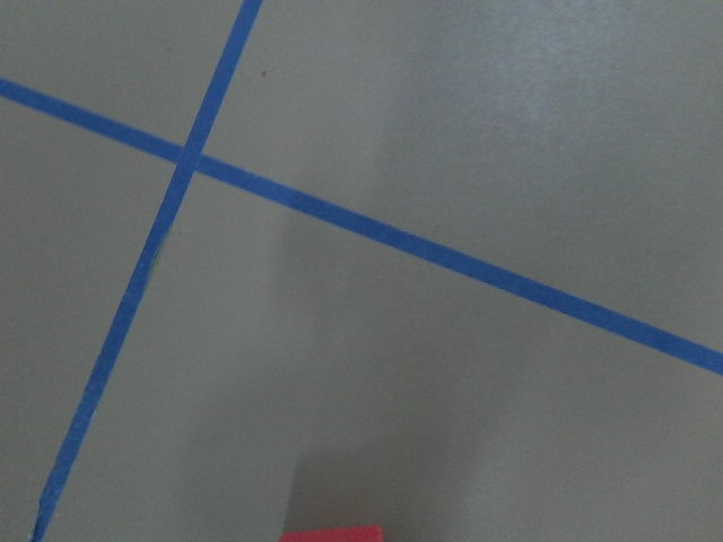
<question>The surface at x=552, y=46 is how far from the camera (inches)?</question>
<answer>It's about 10.5 in away.</answer>
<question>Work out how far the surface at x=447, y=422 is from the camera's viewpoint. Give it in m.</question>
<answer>Somewhere near 0.264 m.</answer>
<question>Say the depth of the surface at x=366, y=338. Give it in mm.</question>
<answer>It's 269 mm away.</answer>
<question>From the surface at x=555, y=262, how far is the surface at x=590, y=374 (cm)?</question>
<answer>Around 5.8 cm.</answer>
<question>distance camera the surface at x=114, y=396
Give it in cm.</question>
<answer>That's 27.8 cm.</answer>
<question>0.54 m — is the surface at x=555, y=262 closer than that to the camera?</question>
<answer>Yes</answer>
